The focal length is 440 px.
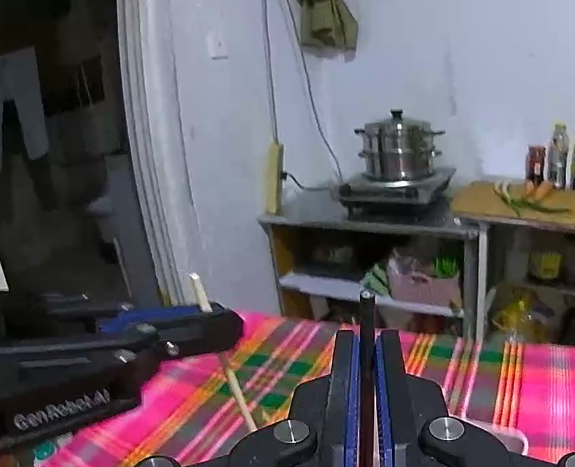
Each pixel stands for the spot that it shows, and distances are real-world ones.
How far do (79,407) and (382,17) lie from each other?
168.6 centimetres

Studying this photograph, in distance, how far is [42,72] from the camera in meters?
2.364

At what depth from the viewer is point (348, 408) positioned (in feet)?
0.283

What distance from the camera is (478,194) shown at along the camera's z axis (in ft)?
4.019

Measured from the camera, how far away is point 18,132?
89.43 inches

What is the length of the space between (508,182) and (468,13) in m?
0.626

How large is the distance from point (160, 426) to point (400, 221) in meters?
0.901

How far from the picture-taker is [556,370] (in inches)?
19.65

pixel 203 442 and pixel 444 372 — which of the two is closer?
pixel 203 442

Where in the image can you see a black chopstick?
(365,439)

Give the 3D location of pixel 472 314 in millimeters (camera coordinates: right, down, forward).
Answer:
(540, 243, 1194)

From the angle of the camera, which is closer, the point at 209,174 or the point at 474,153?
the point at 209,174

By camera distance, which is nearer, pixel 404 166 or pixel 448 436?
pixel 448 436

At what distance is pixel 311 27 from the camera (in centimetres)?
154.0

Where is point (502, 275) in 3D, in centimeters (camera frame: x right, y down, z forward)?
(73.8, 14.9, 138.0)

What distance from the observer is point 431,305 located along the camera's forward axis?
125.5 cm

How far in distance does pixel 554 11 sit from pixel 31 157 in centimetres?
274.1

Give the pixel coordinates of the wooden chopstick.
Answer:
(240, 397)

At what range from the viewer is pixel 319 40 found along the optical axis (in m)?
1.585
